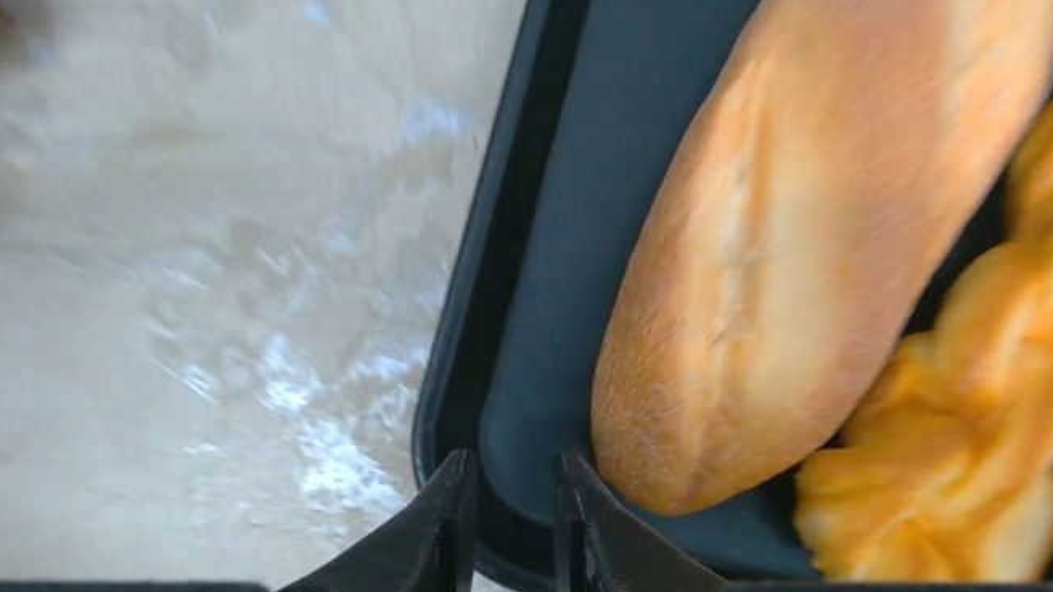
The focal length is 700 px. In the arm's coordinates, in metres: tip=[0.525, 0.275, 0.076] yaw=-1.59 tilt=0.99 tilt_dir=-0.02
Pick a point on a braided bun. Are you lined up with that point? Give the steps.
Braided bun: at (1018, 382)
Where the gripper would land if lowered vertically: (518, 463)
Error right in the image ≈ 0.120 m
Error up in the image ≈ 0.019 m
Image right, in the arm's axes = (cos(yaw), sin(yaw)) = (cos(-1.59), sin(-1.59)) = (-0.019, -1.000)
Image up, in the arm's axes = (-sin(yaw), cos(yaw)) = (1.000, -0.019)
Move = error right × image right + error up × image up = 0.120 × (-0.019, -1.000) + 0.019 × (1.000, -0.019) = (0.017, -0.120) m
New position = tip + move = (0.525, 0.275) + (0.017, -0.120) = (0.542, 0.155) m
Length of the move = √(0.017² + (-0.120)²) = 0.121 m
Lined up (within 0.02 m)? 0.121 ≥ 0.02, so no
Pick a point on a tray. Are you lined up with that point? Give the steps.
Tray: at (468, 374)
Where the gripper would land if lowered vertically: (518, 463)
Error right in the image ≈ -0.013 m
Error up in the image ≈ 0.025 m
Image right, in the arm's axes = (cos(yaw), sin(yaw)) = (cos(-1.59), sin(-1.59)) = (-0.019, -1.000)
Image up, in the arm's axes = (-sin(yaw), cos(yaw)) = (1.000, -0.019)
Move = error right × image right + error up × image up = -0.013 × (-0.019, -1.000) + 0.025 × (1.000, -0.019) = (0.025, 0.013) m
New position = tip + move = (0.525, 0.275) + (0.025, 0.013) = (0.550, 0.288) m
Length of the move = √(0.025² + 0.013²) = 0.028 m
Lined up (within 0.02 m)? 0.028 ≥ 0.02, so no
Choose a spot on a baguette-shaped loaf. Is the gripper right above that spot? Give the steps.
Baguette-shaped loaf: at (793, 254)
Where the gripper would land if lowered vertically: (518, 463)
Error right in the image ≈ 0.062 m
Error up in the image ≈ 0.046 m
Image right, in the arm's axes = (cos(yaw), sin(yaw)) = (cos(-1.59), sin(-1.59)) = (-0.019, -1.000)
Image up, in the arm's axes = (-sin(yaw), cos(yaw)) = (1.000, -0.019)
Move = error right × image right + error up × image up = 0.062 × (-0.019, -1.000) + 0.046 × (1.000, -0.019) = (0.045, -0.063) m
New position = tip + move = (0.525, 0.275) + (0.045, -0.063) = (0.570, 0.212) m
Length of the move = √(0.045² + (-0.063)²) = 0.077 m
Lined up (within 0.02 m)? 0.077 ≥ 0.02, so no
